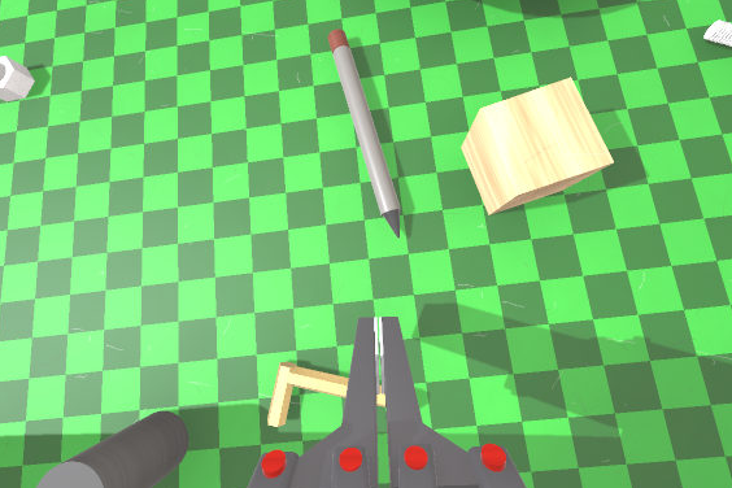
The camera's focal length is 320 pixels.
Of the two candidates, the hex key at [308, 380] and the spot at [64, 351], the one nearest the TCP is the hex key at [308, 380].
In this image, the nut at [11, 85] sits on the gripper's left.
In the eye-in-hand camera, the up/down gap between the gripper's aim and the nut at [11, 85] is 3.9 inches up.
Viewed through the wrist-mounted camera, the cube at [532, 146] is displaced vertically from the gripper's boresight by 2.7 inches up.
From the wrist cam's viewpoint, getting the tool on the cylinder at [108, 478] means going down.
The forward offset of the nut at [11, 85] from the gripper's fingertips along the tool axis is 3.1 inches.
